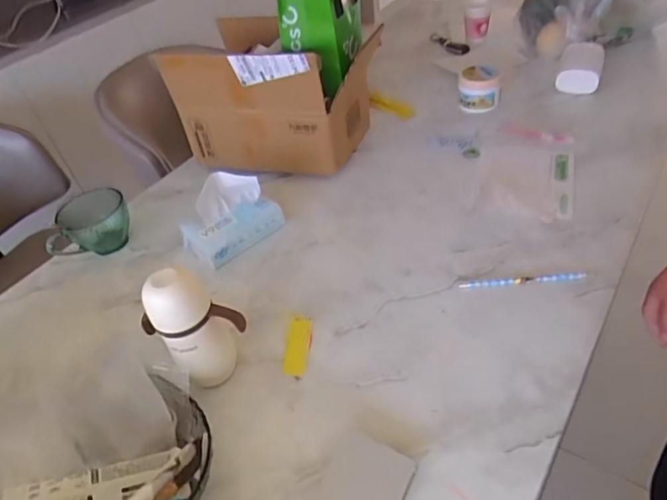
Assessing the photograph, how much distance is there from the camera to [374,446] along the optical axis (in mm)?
516

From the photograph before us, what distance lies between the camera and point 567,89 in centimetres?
95.9

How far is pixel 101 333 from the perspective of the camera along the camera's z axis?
654 mm

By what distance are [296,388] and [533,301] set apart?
1.058 feet

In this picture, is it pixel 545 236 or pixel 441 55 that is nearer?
pixel 545 236

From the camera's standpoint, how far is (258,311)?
2.213ft

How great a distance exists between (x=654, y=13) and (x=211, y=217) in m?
0.994

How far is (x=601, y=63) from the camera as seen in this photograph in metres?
1.060

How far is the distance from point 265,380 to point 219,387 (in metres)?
0.059

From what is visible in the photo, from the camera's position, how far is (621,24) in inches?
39.70

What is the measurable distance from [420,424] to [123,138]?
0.946m

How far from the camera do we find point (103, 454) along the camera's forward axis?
0.481 meters

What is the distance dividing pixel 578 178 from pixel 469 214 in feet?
0.635

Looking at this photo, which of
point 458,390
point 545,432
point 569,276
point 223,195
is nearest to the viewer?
point 545,432

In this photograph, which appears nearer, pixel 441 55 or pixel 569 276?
pixel 569 276

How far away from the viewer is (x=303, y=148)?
0.872 meters

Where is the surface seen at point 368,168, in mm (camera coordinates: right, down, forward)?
(64, -148, 883)

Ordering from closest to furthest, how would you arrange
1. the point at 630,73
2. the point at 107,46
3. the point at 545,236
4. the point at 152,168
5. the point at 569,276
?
1. the point at 569,276
2. the point at 545,236
3. the point at 630,73
4. the point at 152,168
5. the point at 107,46

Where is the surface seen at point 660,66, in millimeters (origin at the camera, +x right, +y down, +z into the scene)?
(660, -370, 985)

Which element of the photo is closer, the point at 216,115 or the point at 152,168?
the point at 216,115

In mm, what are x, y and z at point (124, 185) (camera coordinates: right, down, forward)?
(-736, -228, 1718)

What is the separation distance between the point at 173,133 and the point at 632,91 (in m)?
1.039

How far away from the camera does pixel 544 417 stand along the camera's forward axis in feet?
1.703
